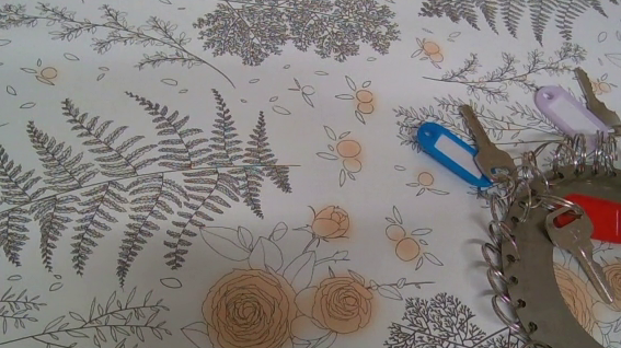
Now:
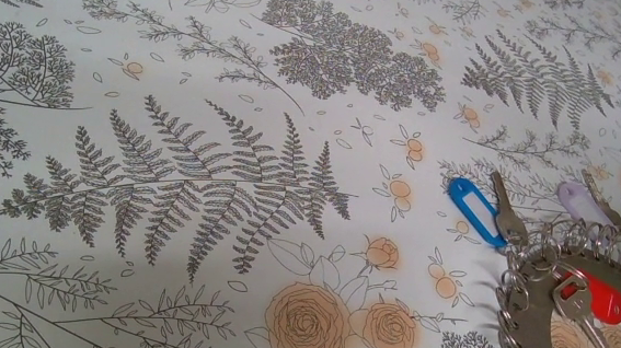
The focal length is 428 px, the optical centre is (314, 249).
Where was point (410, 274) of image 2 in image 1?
[364, 240]
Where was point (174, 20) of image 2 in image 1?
[87, 12]
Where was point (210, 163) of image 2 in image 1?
[135, 159]
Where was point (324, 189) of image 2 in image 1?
[261, 164]
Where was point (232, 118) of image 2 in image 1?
[156, 106]
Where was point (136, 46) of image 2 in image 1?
[48, 49]
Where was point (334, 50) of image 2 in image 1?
[266, 8]
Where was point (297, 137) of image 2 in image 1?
[228, 113]
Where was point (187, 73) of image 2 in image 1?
[105, 68]
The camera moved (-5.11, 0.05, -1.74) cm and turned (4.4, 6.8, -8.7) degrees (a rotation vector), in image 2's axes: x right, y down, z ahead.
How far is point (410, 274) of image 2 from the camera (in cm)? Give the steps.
In image 1: (364, 240)
Lens distortion: small
With the camera's turn undone = (364, 240) rotated by (-4.4, -6.8, 8.7) degrees = (311, 277)
Shift in x = 311 - 410 = -99 px
Pixels from centre = 311 - 314 = -3 px
Depth = (focal length × move right - pixels from centre × move ahead) / shift = (428 × (-5.11) - (-3) × (-1.74)) / (-99) = (-2187.08 - 5.22) / (-99) = -2192.3 / (-99) = 22.1 cm
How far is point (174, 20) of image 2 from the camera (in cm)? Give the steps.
In image 1: (87, 12)
Lens distortion: small
With the camera's turn undone = (87, 12) rotated by (-4.4, -6.8, 8.7) degrees = (67, 4)
Shift in x = 67 - 174 = -107 px
Pixels from centre = 67 - 314 = -247 px
Depth = (focal length × move right - pixels from centre × move ahead) / shift = (428 × (-5.11) - (-247) × (-1.74)) / (-107) = (-2187.08 - 429.78) / (-107) = -2616.86 / (-107) = 24.5 cm
